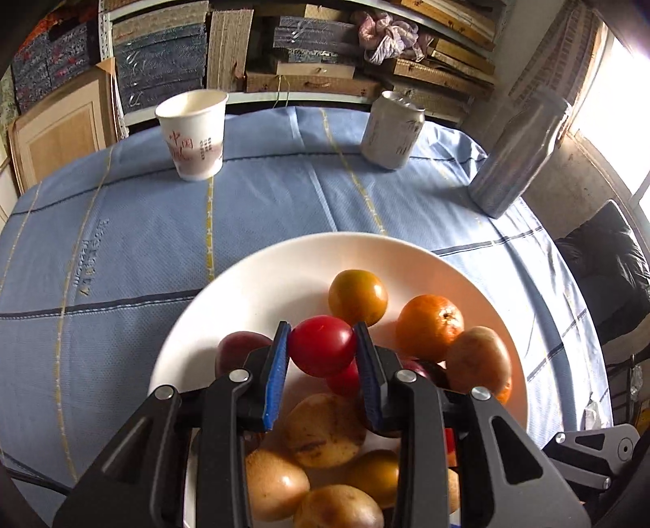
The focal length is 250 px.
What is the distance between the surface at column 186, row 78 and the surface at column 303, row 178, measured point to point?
Around 0.952 m

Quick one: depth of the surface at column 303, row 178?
Around 0.254 m

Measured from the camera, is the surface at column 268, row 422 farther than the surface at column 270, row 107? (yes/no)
No

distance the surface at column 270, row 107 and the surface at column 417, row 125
Around 0.920 m

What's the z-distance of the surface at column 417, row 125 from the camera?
Around 0.234 m

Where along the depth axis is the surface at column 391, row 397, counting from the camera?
Around 0.070 m

